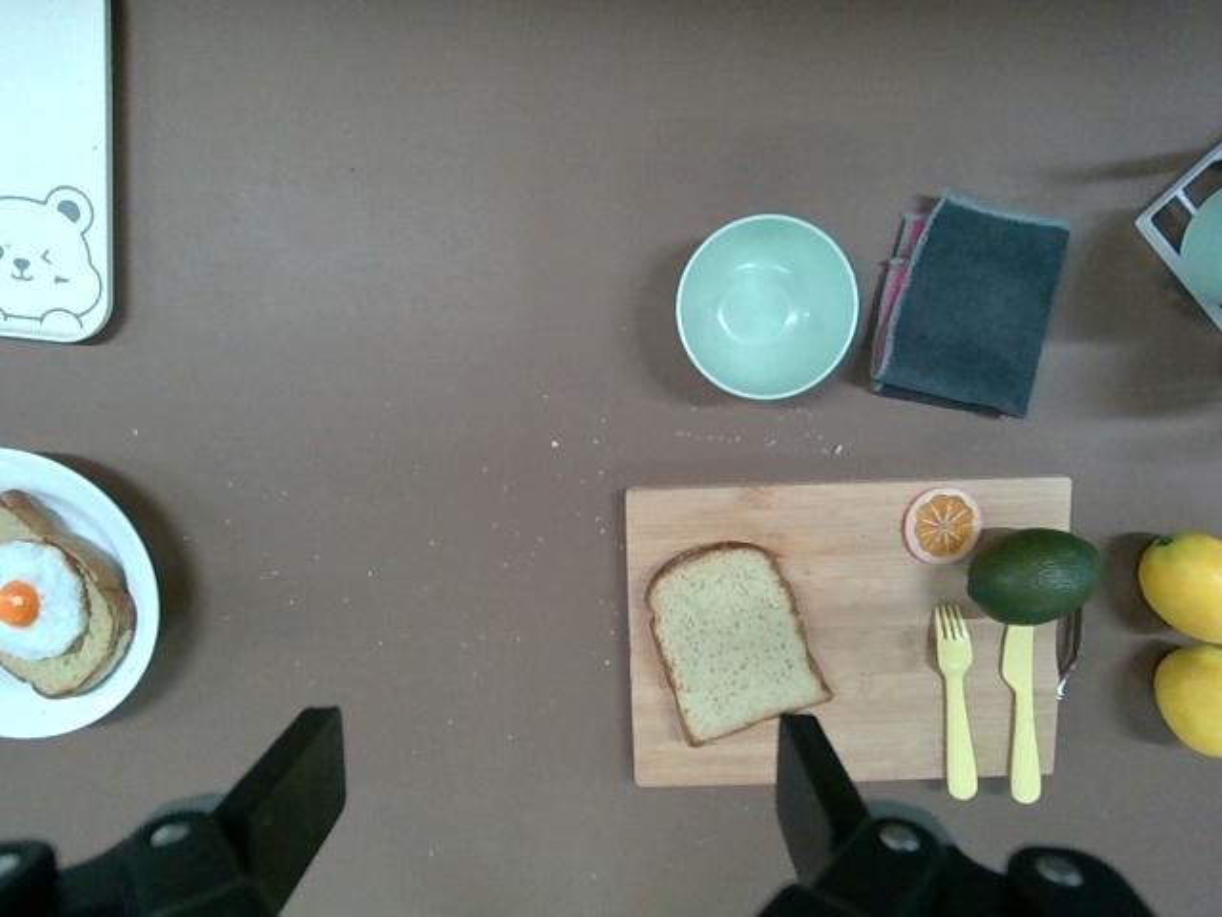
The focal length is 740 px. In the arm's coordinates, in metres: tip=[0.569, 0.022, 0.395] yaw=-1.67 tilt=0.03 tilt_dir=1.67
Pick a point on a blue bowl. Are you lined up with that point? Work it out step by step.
Blue bowl: at (766, 310)
Spot straight below the gripper: (610, 477)
Error right in the picture ~ 0.114 m
Error up in the picture ~ 0.120 m
Picture right, in the arm's axes = (cos(yaw), sin(yaw)) = (cos(-1.67), sin(-1.67)) = (-0.099, -0.995)
Picture up, in the arm's axes = (-sin(yaw), cos(yaw)) = (0.995, -0.099)
Move = error right * picture right + error up * picture up = 0.114 * (-0.099, -0.995) + 0.120 * (0.995, -0.099) = (0.108, -0.125) m
New position = tip + move = (0.569, 0.022) + (0.108, -0.125) = (0.677, -0.103) m
Length of the move = sqrt(0.108**2 + (-0.125)**2) = 0.165 m
Lined up (within 0.02 m)? 0.165 >= 0.02, so no
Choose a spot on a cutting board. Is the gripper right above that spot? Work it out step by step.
Cutting board: at (867, 597)
Spot straight below the gripper: (610, 477)
Error right in the picture ~ 0.192 m
Error up in the picture ~ -0.091 m
Picture right, in the arm's axes = (cos(yaw), sin(yaw)) = (cos(-1.67), sin(-1.67)) = (-0.099, -0.995)
Picture up, in the arm's axes = (-sin(yaw), cos(yaw)) = (0.995, -0.099)
Move = error right * picture right + error up * picture up = 0.192 * (-0.099, -0.995) + (-0.091) * (0.995, -0.099) = (-0.110, -0.182) m
New position = tip + move = (0.569, 0.022) + (-0.110, -0.182) = (0.459, -0.160) m
Length of the move = sqrt((-0.110)**2 + (-0.182)**2) = 0.213 m
Lined up (within 0.02 m)? 0.213 >= 0.02, so no
